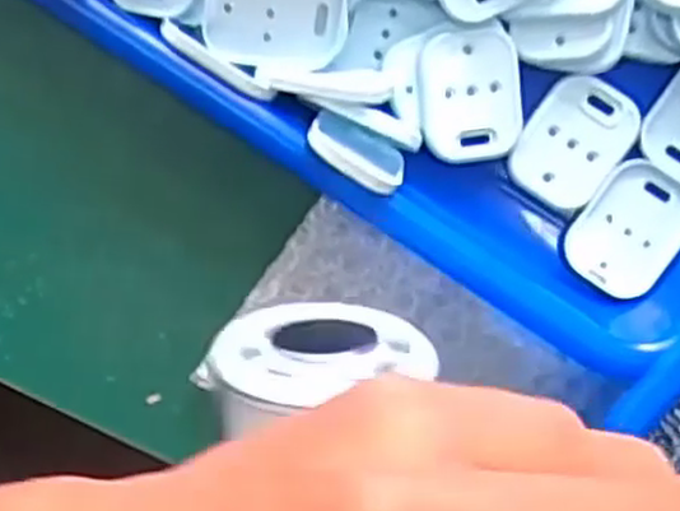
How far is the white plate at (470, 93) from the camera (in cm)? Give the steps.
Opposite edges: (468, 28), (468, 163)
True size ≈ 4.1 cm
Apparent size = 163 − 28 = 135 px
Focal length ≈ 900 px
Depth = focal length × true size ÷ apparent size = 900 × 4.1 ÷ 135 = 27.3 cm
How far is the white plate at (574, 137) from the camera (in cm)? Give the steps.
Opposite edges: (614, 88), (531, 195)
True size ≈ 4.2 cm
Apparent size = √((614 − 531)² + (195 − 88)²) = 135 px
Depth = focal length × true size ÷ apparent size = 900 × 4.2 ÷ 135 = 28.0 cm
